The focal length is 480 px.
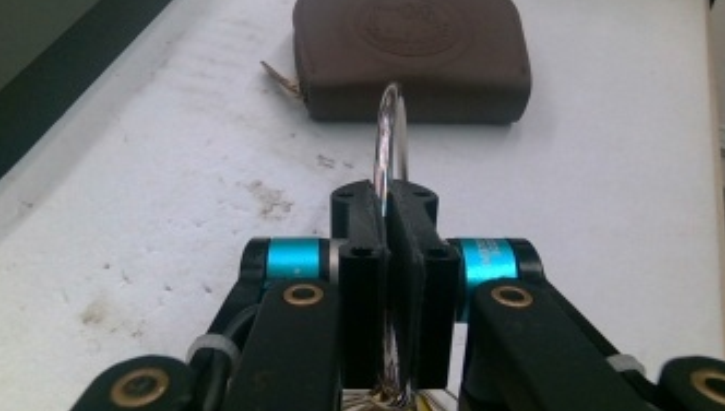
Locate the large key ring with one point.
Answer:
[389,134]

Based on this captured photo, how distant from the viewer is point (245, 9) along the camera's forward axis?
26.2 centimetres

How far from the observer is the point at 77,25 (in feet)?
0.660

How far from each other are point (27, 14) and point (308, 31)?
6.28 inches

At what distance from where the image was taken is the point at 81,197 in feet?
0.607

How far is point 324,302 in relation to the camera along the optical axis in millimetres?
72

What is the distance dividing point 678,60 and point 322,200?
0.216 m

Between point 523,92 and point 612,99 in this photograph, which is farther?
point 612,99

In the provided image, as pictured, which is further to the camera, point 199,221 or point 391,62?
point 391,62

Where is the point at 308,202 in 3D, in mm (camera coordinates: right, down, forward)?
(-22, -1, 193)

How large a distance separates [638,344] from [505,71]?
119 millimetres

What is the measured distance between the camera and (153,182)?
0.631 feet

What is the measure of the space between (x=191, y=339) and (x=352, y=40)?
0.141 metres

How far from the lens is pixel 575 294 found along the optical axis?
18.1cm

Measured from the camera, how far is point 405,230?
9.2cm

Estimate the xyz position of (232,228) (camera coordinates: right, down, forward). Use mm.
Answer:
(-51, 9, 183)

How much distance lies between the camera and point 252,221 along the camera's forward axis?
0.186 meters

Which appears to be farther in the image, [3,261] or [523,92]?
[523,92]

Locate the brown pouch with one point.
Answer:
[416, 44]
